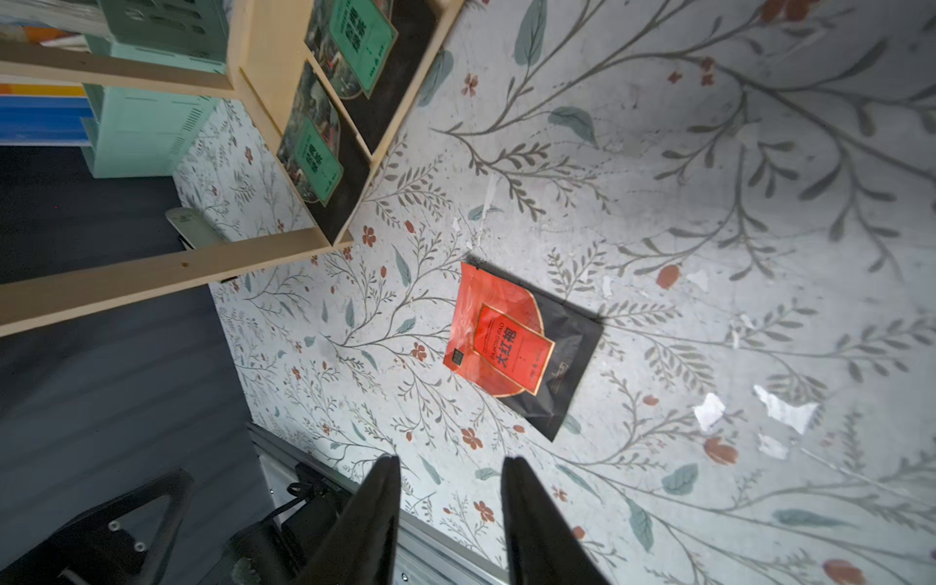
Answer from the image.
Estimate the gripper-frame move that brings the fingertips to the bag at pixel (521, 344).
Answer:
right 0.040 m, down 0.029 m, forward 0.100 m
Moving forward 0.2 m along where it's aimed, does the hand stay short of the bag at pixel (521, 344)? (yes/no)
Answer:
no
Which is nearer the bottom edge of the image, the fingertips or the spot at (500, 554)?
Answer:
the spot at (500, 554)
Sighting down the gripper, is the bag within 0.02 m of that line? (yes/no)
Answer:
no
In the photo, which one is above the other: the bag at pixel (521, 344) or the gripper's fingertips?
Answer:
the bag at pixel (521, 344)
